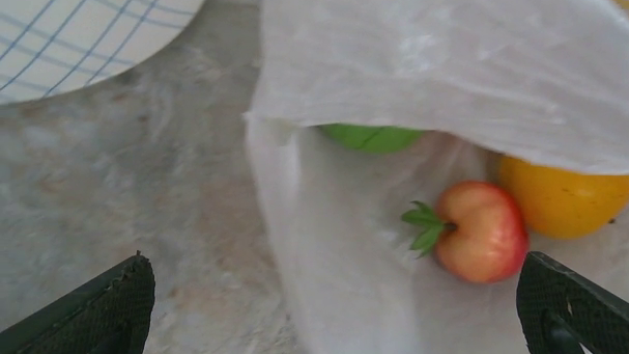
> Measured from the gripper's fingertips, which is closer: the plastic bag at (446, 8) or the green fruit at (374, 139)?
The plastic bag
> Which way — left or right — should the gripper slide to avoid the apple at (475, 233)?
Left
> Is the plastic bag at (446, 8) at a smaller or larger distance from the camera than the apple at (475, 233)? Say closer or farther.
Closer
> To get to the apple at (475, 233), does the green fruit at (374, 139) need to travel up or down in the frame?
Down
